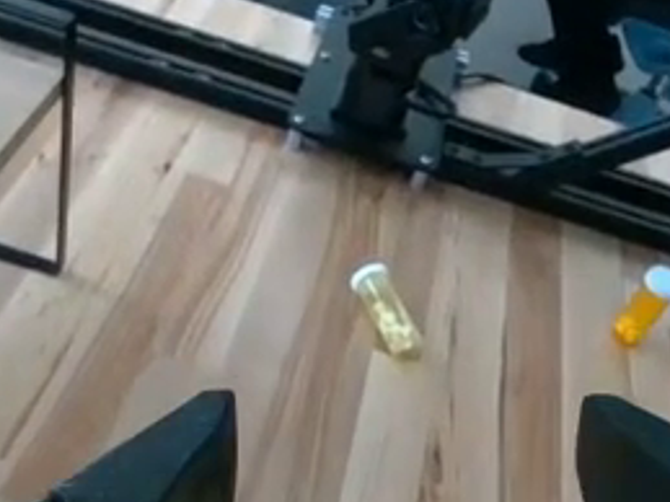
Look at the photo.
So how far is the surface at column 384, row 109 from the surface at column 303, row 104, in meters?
Around 0.066 m, point to point.
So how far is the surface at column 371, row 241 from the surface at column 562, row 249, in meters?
Around 0.163 m, point to point.
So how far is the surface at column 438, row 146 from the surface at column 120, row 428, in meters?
Around 0.350 m, point to point.
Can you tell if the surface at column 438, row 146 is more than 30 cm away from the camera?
Yes.
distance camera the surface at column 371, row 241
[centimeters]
Looks like 62.2 cm.
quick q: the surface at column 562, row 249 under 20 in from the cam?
No.
